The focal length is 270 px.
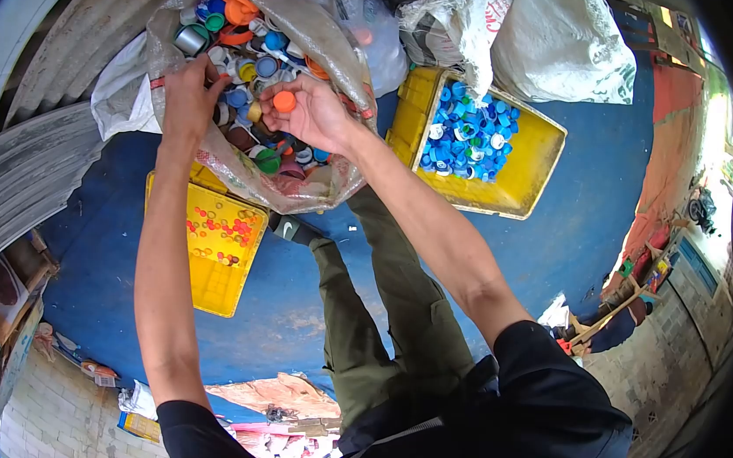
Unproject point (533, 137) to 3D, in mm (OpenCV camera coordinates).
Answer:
(723, -387, 940)

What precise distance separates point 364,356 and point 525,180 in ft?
3.22

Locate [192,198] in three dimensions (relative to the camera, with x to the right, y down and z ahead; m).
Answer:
(-0.769, -0.140, 1.001)

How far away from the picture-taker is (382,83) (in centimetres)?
64.4

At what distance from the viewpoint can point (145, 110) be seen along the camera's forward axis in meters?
0.33

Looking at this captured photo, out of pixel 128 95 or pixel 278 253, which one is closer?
pixel 128 95

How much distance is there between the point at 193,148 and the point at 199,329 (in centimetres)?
174.3

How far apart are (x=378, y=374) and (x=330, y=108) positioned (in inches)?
20.74

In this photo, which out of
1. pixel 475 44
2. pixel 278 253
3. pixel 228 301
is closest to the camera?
pixel 475 44

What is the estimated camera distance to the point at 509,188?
1127mm

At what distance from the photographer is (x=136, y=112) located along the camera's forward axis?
0.31 m

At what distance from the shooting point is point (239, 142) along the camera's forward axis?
406mm

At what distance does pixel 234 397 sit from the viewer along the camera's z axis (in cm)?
247.9

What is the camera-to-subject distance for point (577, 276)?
6.607 feet

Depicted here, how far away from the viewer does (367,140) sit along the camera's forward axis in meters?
0.32

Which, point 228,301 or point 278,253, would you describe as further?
point 278,253

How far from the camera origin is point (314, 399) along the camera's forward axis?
7.998 ft

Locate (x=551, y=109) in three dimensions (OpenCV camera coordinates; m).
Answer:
(0.948, -0.596, 1.011)

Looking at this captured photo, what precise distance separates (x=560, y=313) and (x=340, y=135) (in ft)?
9.81

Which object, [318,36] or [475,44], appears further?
[475,44]

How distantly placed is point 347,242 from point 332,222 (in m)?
0.16

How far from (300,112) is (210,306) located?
3.301 feet

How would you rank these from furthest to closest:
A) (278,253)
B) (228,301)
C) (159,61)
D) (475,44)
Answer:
(278,253) > (228,301) > (475,44) > (159,61)
